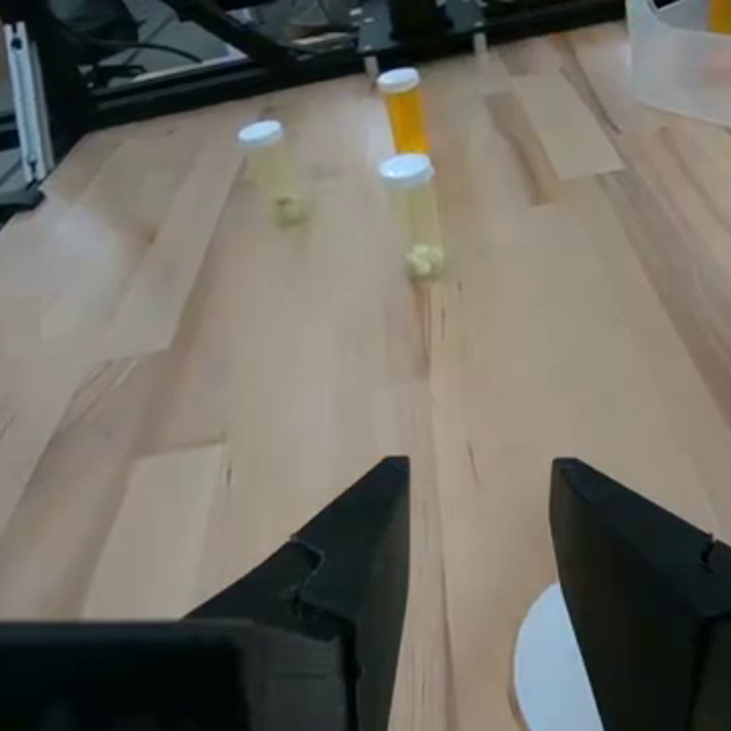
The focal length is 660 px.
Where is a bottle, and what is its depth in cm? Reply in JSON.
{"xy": [405, 171], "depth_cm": 31.8}
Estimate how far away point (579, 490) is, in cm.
9.1
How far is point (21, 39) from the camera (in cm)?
59.9
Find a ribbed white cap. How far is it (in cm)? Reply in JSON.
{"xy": [260, 133], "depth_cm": 39.5}
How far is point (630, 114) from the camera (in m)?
0.468
